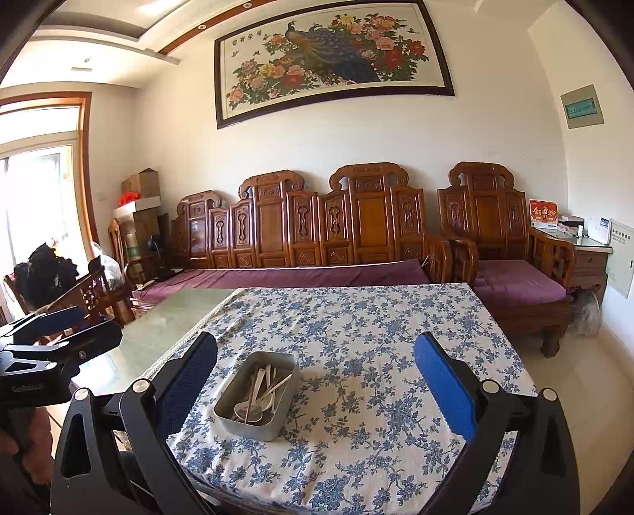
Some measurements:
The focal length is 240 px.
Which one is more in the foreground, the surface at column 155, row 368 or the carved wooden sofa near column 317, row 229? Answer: surface at column 155, row 368
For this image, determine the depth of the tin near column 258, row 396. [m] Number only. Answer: 0.46
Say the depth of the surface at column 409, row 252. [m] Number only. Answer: 1.47
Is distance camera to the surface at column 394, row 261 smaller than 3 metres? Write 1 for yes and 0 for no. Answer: 1
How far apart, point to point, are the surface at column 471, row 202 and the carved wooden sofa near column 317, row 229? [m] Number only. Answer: 1.06
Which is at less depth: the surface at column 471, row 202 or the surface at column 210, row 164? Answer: surface at column 471, row 202
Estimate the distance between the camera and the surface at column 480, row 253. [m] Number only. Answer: 1.33
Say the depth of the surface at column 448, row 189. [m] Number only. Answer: 1.36
